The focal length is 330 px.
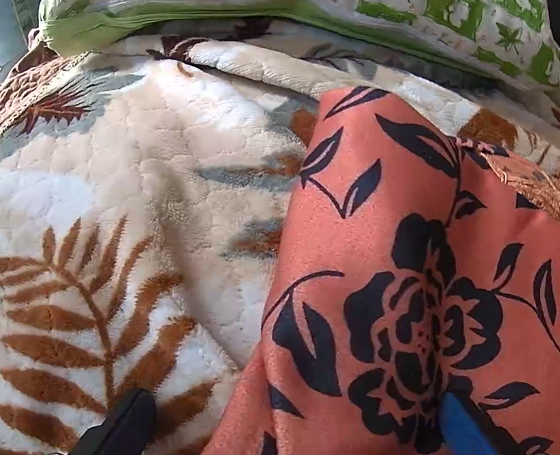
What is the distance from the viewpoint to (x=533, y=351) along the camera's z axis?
9.4cm

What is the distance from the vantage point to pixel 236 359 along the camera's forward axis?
106 millimetres

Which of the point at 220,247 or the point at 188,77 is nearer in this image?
the point at 220,247

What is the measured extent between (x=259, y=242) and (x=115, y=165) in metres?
0.099

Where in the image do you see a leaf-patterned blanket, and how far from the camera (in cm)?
(89, 248), 13.4 cm

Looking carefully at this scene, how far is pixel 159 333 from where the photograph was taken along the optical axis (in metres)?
0.109

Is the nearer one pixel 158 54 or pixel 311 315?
pixel 311 315

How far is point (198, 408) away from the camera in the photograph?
0.094m

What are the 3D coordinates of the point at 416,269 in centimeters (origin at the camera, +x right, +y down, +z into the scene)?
(4.2, 1.2, 9.6)

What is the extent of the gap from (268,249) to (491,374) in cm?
9.9

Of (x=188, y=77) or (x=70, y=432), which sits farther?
(x=188, y=77)

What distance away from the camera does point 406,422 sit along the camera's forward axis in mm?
73

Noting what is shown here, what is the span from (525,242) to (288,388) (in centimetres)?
12.2

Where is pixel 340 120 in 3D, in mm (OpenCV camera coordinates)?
(24, -45, 132)

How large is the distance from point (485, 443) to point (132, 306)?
12.6 centimetres

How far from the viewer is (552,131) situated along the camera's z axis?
0.240 metres

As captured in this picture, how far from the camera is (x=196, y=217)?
146mm

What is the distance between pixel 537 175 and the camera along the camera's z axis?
0.503ft
